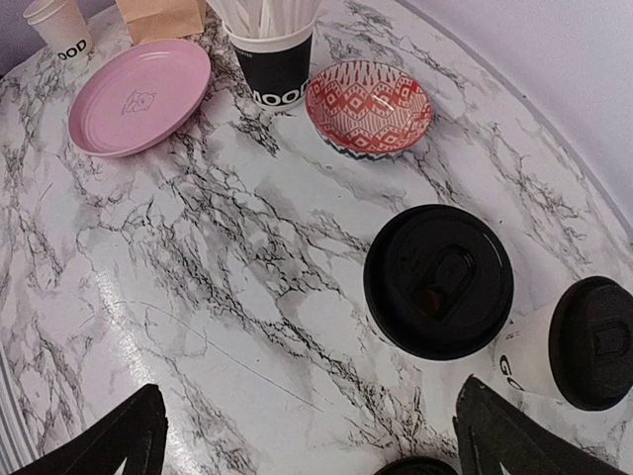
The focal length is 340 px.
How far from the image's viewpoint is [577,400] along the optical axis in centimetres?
14.4

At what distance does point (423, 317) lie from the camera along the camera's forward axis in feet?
0.507

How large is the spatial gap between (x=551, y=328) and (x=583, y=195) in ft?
0.841

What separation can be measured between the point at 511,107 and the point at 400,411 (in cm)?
37.8

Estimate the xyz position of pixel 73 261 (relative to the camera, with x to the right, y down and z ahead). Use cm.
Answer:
(-24.7, 2.8, 30.1)

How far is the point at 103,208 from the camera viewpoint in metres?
0.323

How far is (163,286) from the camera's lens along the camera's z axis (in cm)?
29.0

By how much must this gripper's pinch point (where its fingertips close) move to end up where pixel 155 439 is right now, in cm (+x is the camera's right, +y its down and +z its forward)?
(-4.7, 1.0, -1.0)

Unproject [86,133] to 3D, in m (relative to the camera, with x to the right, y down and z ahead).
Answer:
(-0.281, -0.129, 0.357)

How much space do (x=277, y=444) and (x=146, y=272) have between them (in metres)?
0.193

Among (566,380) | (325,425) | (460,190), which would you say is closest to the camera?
(566,380)

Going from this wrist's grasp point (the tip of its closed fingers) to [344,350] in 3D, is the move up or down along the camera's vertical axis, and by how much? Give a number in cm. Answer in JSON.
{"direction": "down", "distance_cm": 4.2}

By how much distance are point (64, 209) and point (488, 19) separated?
60.0cm

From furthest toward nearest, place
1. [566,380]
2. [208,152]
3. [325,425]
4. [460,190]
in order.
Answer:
[208,152] → [460,190] → [325,425] → [566,380]

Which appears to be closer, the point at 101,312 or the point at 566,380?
the point at 566,380

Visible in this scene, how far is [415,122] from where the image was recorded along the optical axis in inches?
12.14

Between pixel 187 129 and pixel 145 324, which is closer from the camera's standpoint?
pixel 145 324

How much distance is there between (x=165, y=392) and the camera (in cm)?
25.5

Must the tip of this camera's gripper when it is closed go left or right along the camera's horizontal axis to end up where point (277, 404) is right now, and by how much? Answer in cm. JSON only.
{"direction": "left", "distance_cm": 2.6}

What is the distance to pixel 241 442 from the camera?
240 millimetres

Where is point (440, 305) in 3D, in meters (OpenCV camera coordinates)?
(0.066, 0.035, 0.159)

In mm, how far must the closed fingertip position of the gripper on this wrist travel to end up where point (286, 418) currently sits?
182

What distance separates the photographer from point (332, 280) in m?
0.289

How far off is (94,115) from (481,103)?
49.5 cm

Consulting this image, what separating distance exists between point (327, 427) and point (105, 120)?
16.69 inches

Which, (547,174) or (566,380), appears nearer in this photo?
(566,380)

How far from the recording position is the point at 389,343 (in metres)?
0.266
